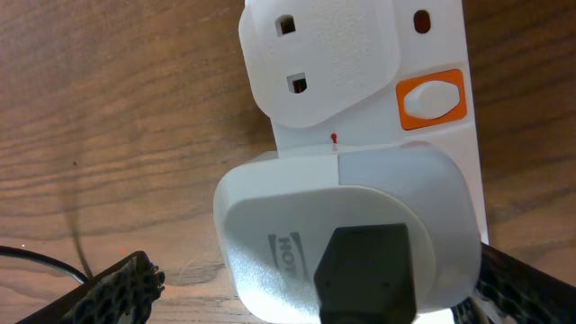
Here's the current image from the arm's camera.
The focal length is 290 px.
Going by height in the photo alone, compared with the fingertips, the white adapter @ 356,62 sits higher.
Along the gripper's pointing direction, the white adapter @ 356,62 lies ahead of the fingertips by 2.2 cm.
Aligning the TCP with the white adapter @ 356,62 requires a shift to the right.
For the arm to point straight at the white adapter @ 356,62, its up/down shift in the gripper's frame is 6.1 cm up.
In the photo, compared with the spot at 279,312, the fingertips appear higher.
